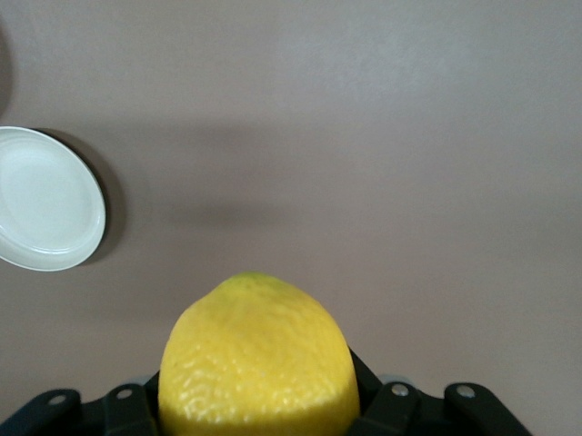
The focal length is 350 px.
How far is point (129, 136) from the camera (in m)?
0.440
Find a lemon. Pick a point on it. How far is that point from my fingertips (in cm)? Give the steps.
Where the fingertips would meet: at (270, 347), depth ≈ 16.4 cm
Lemon: at (257, 363), depth ≈ 11.3 cm
Forward = object depth − fingertip depth = 11.3 − 16.4 = -5.1 cm
Right of the fingertips ≈ -0.1 cm
Down from the fingertips ≈ -1.3 cm
Total distance = √(forward² + right² + down²) = √((-5.1)² + (-0.1)² + (-1.3)²) = 5.3 cm
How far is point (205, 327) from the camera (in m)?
0.125
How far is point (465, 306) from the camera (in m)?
0.514
